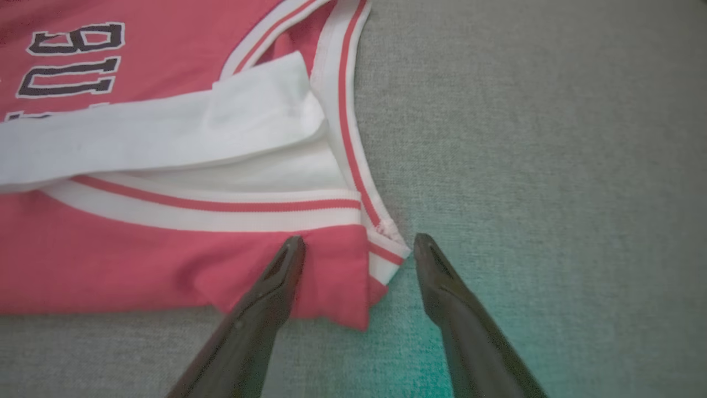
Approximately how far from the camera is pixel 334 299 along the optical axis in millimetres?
100

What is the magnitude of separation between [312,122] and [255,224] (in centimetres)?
4.7

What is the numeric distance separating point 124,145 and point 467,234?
0.477ft

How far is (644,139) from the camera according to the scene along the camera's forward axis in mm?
135

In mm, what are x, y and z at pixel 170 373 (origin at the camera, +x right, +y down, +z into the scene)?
(-69, 58, 100)

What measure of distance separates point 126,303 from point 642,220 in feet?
0.735

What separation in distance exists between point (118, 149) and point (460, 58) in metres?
0.169

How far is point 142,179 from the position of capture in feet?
0.354

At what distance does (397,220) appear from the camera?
0.117 m

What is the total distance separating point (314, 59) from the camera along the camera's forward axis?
0.142 meters

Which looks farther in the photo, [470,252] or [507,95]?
[507,95]

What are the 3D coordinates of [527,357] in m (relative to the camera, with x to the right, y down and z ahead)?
(0.067, 0.053, 0.103)

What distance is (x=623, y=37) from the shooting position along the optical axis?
16.1cm

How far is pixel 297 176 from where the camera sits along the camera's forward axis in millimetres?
111

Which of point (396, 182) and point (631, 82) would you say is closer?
point (396, 182)

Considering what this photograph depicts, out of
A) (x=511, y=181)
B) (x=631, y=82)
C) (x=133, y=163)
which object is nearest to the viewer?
(x=133, y=163)

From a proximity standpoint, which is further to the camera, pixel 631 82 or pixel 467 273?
pixel 631 82

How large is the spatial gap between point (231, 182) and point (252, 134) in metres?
0.021

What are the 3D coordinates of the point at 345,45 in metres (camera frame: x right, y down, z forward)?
(-0.005, -0.095, 0.145)

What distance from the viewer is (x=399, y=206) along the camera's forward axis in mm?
119

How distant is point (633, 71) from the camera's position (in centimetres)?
15.1

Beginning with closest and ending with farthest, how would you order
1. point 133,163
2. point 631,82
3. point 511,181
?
point 133,163 < point 511,181 < point 631,82

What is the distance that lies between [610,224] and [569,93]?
7.4 centimetres
